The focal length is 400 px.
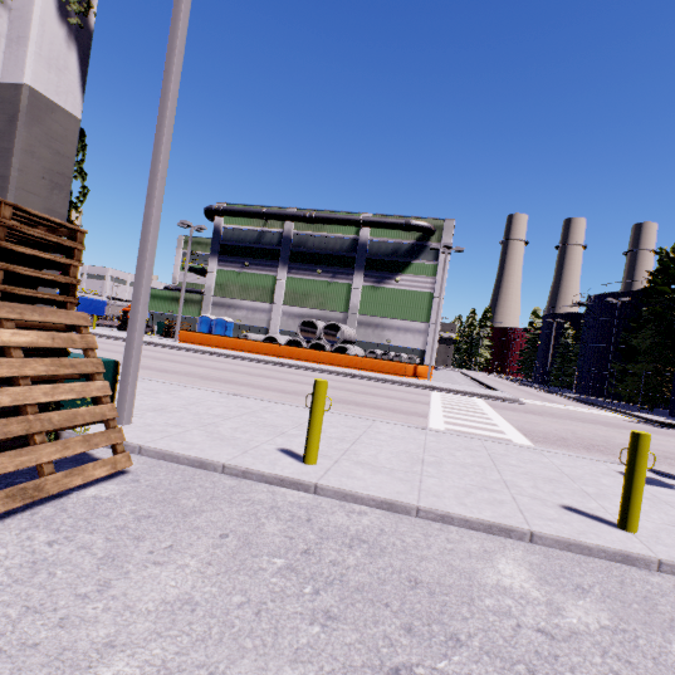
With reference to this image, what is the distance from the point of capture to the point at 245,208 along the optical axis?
41.7 metres

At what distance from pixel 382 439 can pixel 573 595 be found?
462 cm

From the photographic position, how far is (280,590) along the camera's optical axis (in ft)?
9.73

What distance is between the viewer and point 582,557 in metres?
4.12

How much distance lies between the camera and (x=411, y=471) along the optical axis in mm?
5904

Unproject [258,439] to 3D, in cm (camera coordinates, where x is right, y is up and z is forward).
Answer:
(-129, -167, 660)

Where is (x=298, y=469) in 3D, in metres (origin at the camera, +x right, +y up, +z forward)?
(-0.51, -1.76, 5.34)

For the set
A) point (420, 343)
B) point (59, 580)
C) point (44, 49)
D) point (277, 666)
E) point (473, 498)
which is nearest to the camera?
point (277, 666)

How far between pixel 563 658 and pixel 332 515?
2.37m

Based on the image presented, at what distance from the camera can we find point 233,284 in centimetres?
4327

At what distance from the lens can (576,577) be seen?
145 inches

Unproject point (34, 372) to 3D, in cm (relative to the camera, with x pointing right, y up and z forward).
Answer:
(-303, -35, 413)

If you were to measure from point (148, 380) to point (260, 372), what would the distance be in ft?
31.1

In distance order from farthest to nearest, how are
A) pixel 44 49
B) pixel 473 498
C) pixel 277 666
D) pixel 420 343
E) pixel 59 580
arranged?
pixel 420 343
pixel 44 49
pixel 473 498
pixel 59 580
pixel 277 666

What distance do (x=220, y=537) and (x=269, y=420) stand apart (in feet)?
15.0

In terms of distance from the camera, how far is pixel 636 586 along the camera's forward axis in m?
3.66

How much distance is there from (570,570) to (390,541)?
5.83ft

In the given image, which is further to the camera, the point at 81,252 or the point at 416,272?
the point at 416,272

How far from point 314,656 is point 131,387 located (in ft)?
17.1

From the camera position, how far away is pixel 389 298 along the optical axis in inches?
1546

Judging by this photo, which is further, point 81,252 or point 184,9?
point 184,9

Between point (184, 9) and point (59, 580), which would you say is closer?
point (59, 580)

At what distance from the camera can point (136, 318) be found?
6381mm
